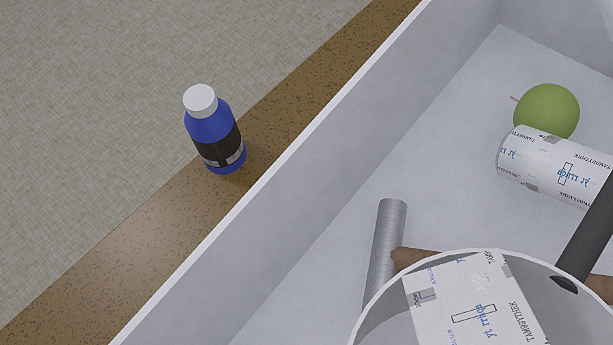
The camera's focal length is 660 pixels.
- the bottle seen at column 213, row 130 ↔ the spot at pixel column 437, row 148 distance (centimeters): 22.6
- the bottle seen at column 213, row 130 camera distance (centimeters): 62.1
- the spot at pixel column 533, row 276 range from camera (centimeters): 46.1
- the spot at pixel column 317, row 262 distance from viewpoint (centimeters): 62.7
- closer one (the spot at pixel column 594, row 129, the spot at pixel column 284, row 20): spot at pixel column 594, row 129
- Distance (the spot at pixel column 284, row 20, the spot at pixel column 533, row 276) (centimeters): 126.3
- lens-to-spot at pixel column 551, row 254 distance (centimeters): 60.3
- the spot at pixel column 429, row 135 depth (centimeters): 67.9
